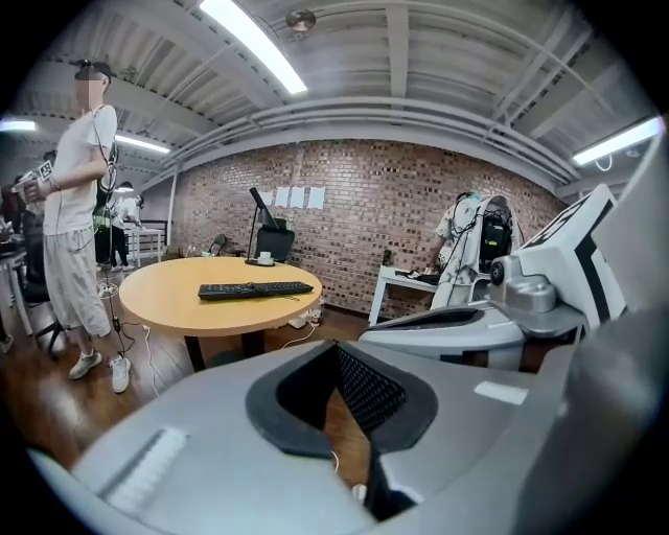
(1) Find which of the spot at pixel (339,180) and the keyboard located at (257,291) lies farther from the camera. Tell me briefly.
Solution: The spot at pixel (339,180) is deeper.
(2) Find which of the spot at pixel (453,164) and the spot at pixel (212,239) lies farther from the camera. Tell me briefly.
Solution: The spot at pixel (212,239) is deeper.
(3) Find which of the spot at pixel (438,211) and the spot at pixel (325,198) lies farther from the camera. Tell me briefly.
Solution: The spot at pixel (325,198) is deeper.
(4) Please estimate how far the keyboard located at (257,291) lies from the spot at pixel (339,180). Tell me briefly.
Solution: 1.90 meters
(5) How far away does the spot at pixel (338,326) sit from the point where this was shot? Tell me briefly.
Solution: About 1.81 meters from the camera.
